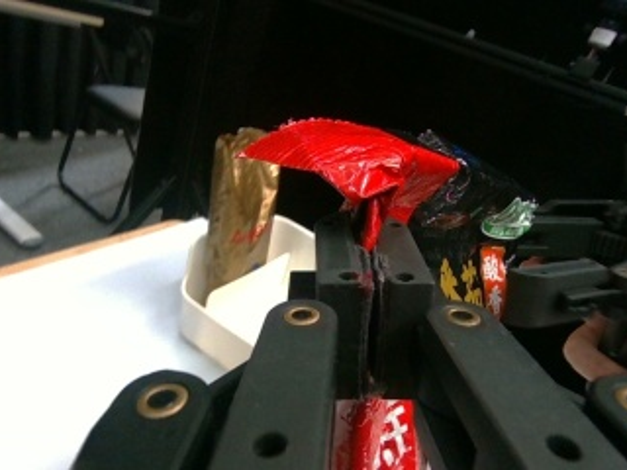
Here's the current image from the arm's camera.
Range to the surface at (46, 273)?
The depth is 15.8 inches.
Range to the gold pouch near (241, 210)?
The depth is 14.3 inches.
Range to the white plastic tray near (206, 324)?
The depth is 13.9 inches.
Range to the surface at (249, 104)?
The depth is 49.0 inches.
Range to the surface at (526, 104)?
The depth is 33.9 inches.
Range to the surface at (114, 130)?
The depth is 96.3 inches.
